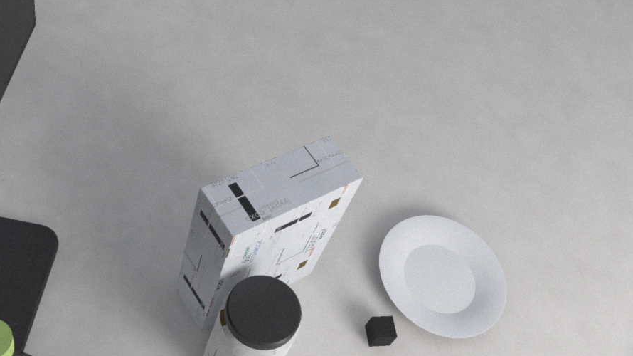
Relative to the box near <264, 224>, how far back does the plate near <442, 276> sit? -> 28.0 centimetres
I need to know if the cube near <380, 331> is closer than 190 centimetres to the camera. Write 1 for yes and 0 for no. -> 1
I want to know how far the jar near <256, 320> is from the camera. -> 69.9 centimetres
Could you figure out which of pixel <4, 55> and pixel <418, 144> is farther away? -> pixel <418, 144>
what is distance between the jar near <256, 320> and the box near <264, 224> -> 9.7 centimetres
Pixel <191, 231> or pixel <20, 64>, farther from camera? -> pixel <20, 64>
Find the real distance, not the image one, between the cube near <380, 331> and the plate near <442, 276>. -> 14.6 centimetres
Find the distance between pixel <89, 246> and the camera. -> 85.7 centimetres
